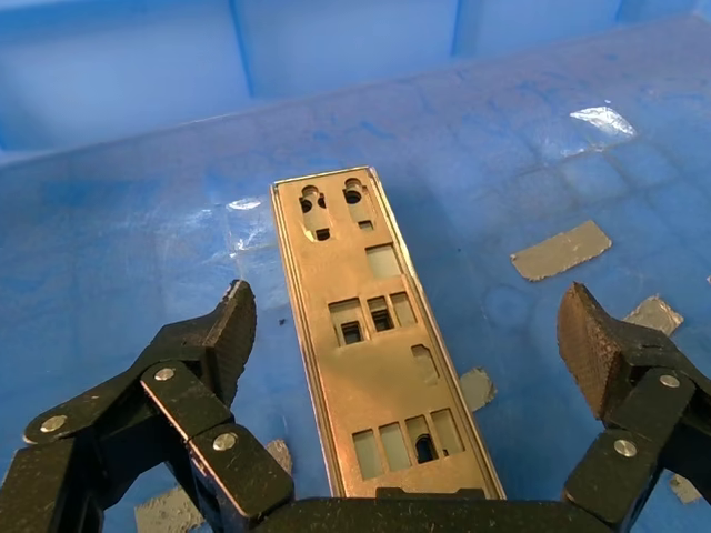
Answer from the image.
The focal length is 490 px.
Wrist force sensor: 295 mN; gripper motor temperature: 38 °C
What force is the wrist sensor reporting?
The wrist force sensor reports 295 mN.
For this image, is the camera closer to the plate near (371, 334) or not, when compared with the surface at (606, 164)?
Yes.
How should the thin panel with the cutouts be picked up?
Grip it gently by its long side edges so the thin metal doesn't bend.
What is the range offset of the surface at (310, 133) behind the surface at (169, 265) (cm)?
Approximately 5.0 cm.
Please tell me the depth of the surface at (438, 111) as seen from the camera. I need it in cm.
Approximately 26.5 cm.
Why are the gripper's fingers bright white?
They aren't; they're dark, with brownish pads.
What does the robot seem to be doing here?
Picking up a metal panel
